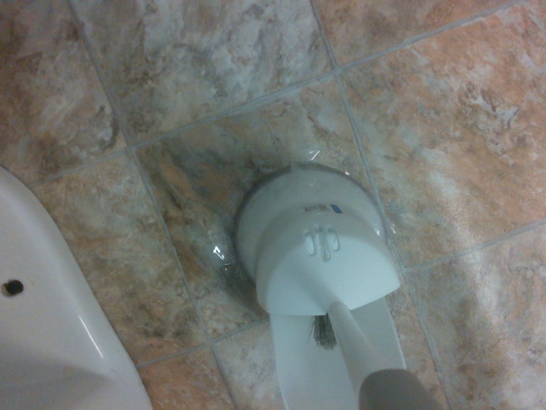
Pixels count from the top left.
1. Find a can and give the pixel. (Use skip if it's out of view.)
skip
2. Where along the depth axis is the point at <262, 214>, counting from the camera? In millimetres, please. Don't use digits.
Four hundred twenty millimetres.
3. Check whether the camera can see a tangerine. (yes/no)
No.
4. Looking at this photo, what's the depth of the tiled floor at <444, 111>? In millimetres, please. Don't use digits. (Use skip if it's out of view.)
Four hundred fifty-seven millimetres.
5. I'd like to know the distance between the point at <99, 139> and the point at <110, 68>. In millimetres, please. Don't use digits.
Sixty-two millimetres.
